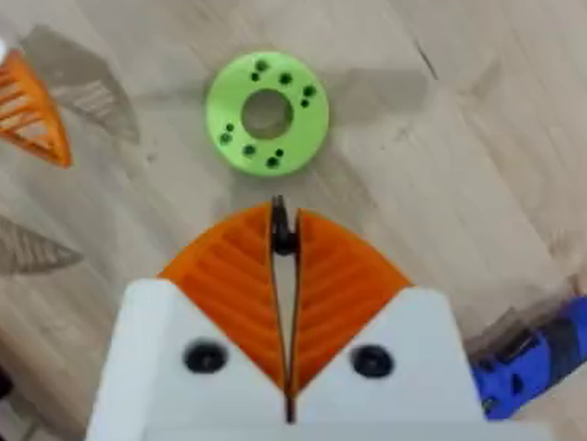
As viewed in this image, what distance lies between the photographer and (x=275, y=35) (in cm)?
42.0

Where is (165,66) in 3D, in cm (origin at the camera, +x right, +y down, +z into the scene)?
(-9.3, -11.2, 41.7)

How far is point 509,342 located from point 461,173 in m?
0.152

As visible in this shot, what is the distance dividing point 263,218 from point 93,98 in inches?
11.18

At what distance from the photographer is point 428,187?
0.461 meters

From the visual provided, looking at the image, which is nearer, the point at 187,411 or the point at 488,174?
the point at 187,411

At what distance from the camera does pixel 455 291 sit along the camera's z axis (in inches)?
19.12

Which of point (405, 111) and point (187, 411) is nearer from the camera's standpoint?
point (187, 411)

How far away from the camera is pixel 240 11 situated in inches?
16.28

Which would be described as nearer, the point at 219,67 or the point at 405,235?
the point at 219,67

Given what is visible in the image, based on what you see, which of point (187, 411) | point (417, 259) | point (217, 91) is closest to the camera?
point (187, 411)

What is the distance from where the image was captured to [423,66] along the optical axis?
438mm

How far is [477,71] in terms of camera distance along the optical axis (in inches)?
17.44

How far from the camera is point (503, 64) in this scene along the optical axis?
44.4cm

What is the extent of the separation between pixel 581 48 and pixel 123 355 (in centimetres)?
43.4

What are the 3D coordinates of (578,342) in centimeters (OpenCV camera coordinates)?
(22.3, 9.6, 46.9)

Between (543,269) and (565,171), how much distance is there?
8.2 centimetres

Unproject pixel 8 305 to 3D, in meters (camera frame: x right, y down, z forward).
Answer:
(-0.222, 0.066, 0.448)

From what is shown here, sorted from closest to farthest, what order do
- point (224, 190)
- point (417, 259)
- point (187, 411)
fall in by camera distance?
1. point (187, 411)
2. point (224, 190)
3. point (417, 259)

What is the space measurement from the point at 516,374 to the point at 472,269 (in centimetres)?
8.7

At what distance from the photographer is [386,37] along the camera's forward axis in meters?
0.429

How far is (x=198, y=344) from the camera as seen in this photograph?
14.4 cm

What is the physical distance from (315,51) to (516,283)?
0.823ft
